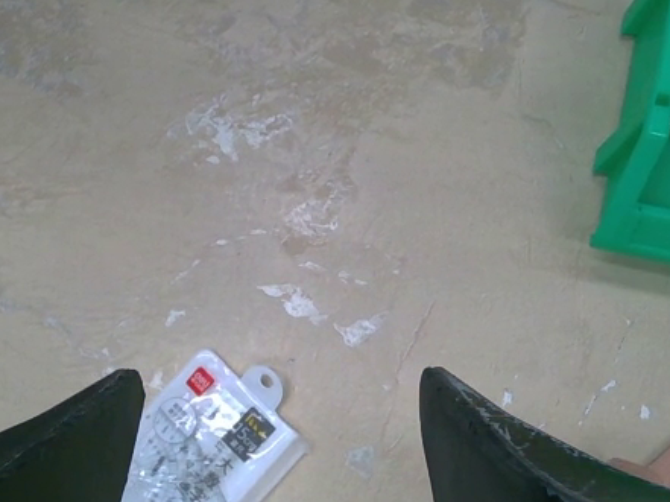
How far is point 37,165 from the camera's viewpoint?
0.370m

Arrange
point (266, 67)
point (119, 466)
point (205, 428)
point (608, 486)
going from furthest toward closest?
point (266, 67) → point (205, 428) → point (119, 466) → point (608, 486)

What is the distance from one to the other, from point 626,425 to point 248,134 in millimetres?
269

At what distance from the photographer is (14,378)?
33.6 centimetres

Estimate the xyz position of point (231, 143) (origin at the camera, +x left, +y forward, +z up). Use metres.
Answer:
(0.064, 0.365, 0.065)

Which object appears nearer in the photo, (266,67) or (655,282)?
(655,282)

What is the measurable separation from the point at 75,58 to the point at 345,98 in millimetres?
182

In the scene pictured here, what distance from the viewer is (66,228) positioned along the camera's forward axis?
0.357m

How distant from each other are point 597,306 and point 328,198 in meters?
0.162

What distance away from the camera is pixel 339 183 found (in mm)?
354

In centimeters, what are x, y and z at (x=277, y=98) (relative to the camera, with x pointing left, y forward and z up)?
(3.6, 37.1, 9.4)

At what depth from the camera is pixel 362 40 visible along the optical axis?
1.237ft

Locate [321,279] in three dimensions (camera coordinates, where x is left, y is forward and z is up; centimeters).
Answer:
(0.8, 34.0, -1.6)

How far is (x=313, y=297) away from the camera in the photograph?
1.106ft

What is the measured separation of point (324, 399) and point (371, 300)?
6.1 centimetres

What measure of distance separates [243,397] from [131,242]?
4.60 inches

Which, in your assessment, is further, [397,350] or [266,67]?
[266,67]

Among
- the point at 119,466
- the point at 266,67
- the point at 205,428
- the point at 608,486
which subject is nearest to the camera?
the point at 608,486

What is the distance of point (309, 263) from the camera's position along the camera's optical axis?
343mm

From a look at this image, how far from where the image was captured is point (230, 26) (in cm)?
38.6

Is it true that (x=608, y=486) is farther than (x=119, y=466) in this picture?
No

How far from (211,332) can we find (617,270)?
0.754 feet

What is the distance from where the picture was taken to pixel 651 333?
32.1 centimetres
